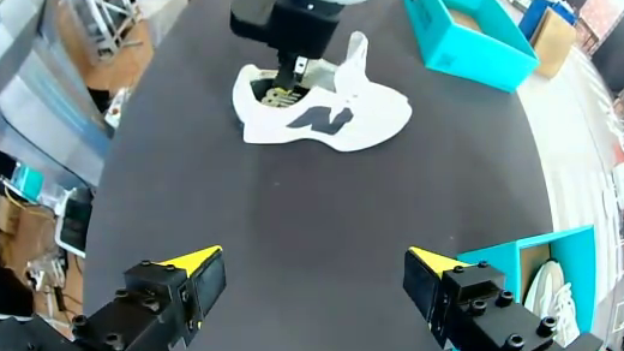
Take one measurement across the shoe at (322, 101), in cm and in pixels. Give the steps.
Real size ≈ 22.3 cm
Edges: (244, 125), (380, 84)
Size in the image = √((380 − 244)² + (125 − 84)²) = 142 px
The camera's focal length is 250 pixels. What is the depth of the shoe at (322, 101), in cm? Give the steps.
Depth = focal length × real size ÷ size in the image = 250 × 22.3 ÷ 142 = 39.3 cm
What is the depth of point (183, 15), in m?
0.547
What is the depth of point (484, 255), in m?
0.287
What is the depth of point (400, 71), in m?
0.507
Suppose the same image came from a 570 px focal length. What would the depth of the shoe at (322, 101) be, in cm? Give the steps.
Depth = focal length × real size ÷ size in the image = 570 × 22.3 ÷ 142 = 89.5 cm
